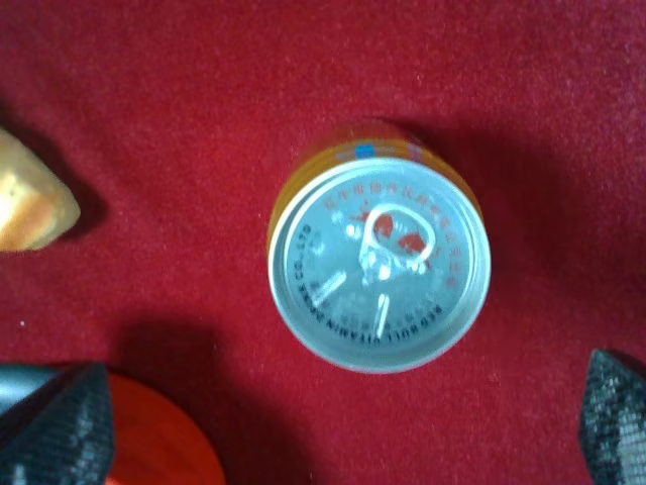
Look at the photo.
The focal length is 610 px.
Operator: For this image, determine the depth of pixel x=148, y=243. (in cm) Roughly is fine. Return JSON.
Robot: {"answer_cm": 26}
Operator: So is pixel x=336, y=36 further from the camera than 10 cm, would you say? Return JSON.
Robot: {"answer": true}
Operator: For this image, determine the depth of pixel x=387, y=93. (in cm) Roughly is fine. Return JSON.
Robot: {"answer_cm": 24}
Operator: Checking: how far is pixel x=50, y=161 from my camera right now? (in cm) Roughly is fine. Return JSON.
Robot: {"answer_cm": 25}
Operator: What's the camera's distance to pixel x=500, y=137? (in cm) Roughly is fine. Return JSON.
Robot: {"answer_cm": 25}
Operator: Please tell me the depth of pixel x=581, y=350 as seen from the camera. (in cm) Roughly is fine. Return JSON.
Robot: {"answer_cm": 27}
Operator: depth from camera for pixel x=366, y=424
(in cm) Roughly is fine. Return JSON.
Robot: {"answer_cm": 28}
